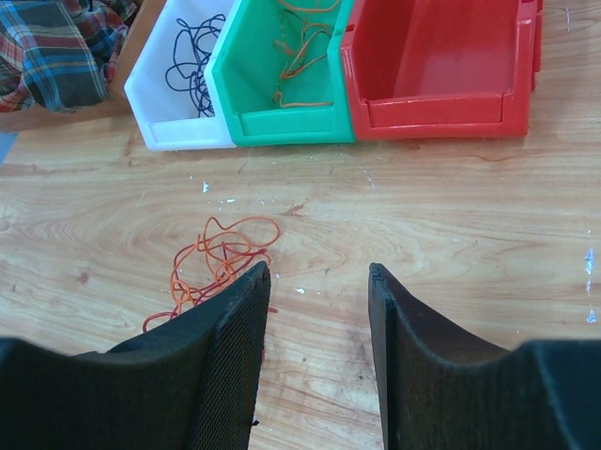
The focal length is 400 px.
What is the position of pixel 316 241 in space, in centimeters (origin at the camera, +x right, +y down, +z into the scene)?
(1.4, 1.3, 32.0)

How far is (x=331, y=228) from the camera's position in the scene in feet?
1.04

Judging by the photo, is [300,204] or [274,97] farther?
[274,97]

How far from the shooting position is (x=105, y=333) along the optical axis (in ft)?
1.32

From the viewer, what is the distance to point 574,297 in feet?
0.70

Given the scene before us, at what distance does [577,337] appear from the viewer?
207mm

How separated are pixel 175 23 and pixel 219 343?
0.45 meters

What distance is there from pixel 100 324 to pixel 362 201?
0.942 ft

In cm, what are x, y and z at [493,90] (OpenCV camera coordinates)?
(14.5, -10.2, 29.0)

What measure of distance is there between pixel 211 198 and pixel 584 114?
0.32 meters

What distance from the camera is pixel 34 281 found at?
1.656 feet

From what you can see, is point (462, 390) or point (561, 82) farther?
point (561, 82)

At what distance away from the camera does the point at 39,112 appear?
0.61 metres

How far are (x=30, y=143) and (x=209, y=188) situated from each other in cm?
43.3

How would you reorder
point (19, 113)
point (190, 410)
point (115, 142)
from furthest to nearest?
point (19, 113)
point (115, 142)
point (190, 410)

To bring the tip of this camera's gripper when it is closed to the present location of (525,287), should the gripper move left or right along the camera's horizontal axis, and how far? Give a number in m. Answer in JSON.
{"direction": "right", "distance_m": 0.127}

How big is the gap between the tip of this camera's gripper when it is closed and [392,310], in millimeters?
54

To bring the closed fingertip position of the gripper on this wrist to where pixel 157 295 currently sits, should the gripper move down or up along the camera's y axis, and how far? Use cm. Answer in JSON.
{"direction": "down", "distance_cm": 4.7}

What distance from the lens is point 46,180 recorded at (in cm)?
59.3

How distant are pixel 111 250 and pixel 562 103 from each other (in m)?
0.44

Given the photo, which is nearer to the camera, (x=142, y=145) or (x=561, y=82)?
(x=561, y=82)

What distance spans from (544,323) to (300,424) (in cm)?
16.7

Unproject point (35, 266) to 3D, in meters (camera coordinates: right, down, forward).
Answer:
(-0.321, 0.051, 0.517)

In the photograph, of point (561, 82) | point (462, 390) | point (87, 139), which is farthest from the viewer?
point (87, 139)

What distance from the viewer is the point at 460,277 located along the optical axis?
0.827 ft

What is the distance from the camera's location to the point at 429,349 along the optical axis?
7.0 centimetres

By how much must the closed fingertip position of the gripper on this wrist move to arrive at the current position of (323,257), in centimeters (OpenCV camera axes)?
(1.1, 0.6, 16.2)
